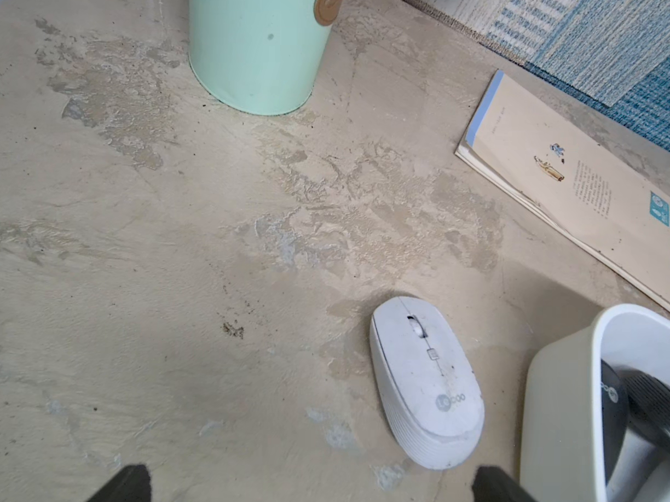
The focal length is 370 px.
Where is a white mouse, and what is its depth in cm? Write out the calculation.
Location: (426, 377)
Edges: (380, 397), (469, 365)
Size in pixels = sqrt((469 - 380)**2 + (397 - 365)**2) = 95 px
Physical size ~ 5.7 cm
Depth = focal length * physical size / size in pixels = 370 * 5.7 / 95 = 22.2 cm
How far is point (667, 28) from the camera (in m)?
0.416
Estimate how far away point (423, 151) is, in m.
0.333
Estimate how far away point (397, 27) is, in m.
0.403
